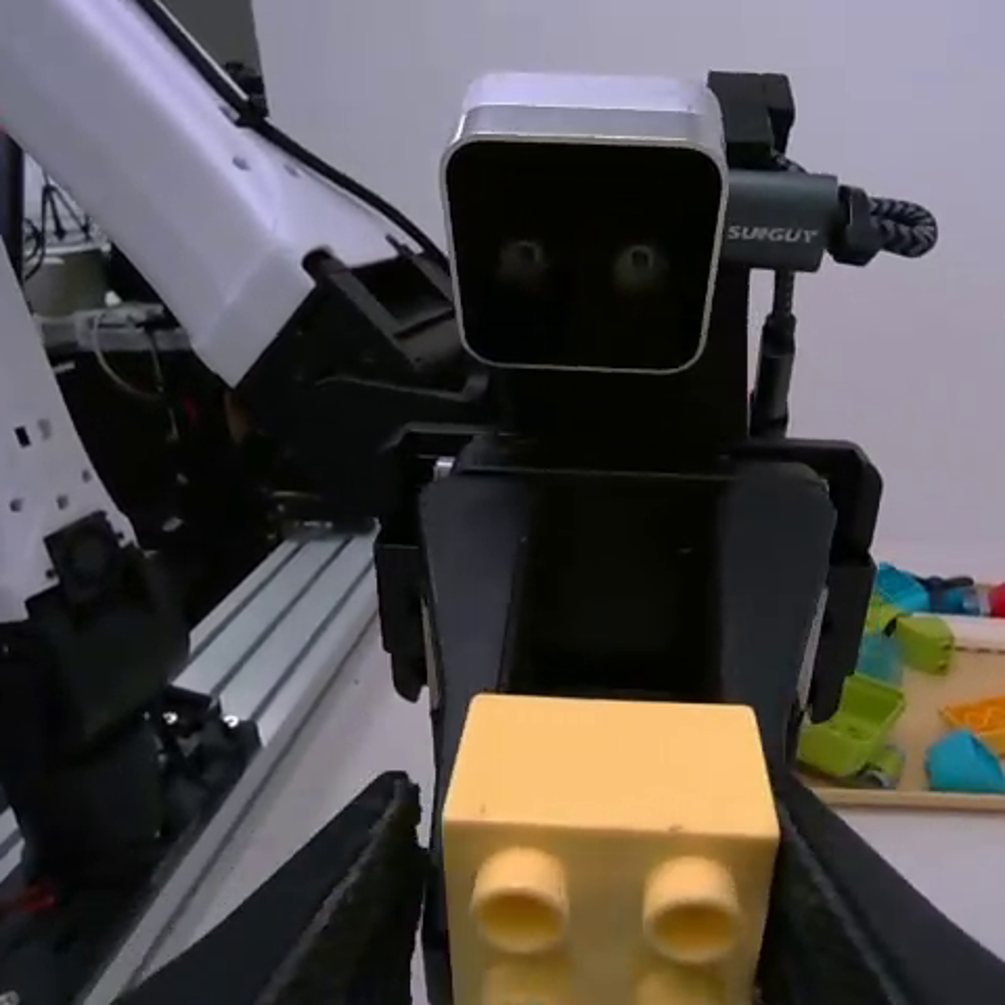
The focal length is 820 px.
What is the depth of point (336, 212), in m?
0.25
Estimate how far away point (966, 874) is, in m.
0.43
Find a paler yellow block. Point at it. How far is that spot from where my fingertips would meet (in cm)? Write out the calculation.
Where the fingertips would meet: pixel (586, 813), depth ~ 9.5 cm
Paler yellow block: pixel (612, 825), depth ~ 7.3 cm
Ahead = object depth - fingertip depth = 7.3 - 9.5 = -2.2 cm
Right of the fingertips ~ 0.2 cm
Down from the fingertips ~ -0.7 cm
Distance = sqrt(ahead**2 + right**2 + down**2) = sqrt((-2.2)**2 + 0.2**2 + (-0.7)**2) = 2.3 cm
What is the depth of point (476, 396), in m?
0.23
